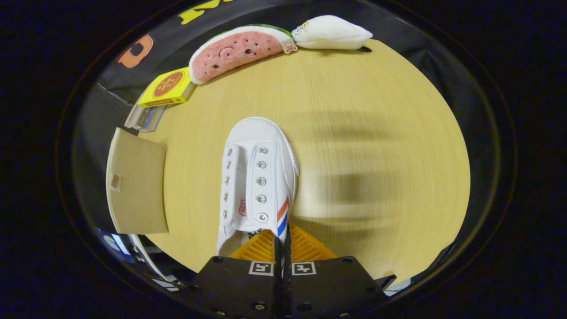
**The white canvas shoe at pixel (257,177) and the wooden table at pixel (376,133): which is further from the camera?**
The wooden table.

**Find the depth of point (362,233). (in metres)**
0.129m.

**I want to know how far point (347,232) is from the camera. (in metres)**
0.135m.

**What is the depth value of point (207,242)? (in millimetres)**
173mm.

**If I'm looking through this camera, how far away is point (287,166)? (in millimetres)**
148mm.

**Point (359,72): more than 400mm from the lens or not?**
No.

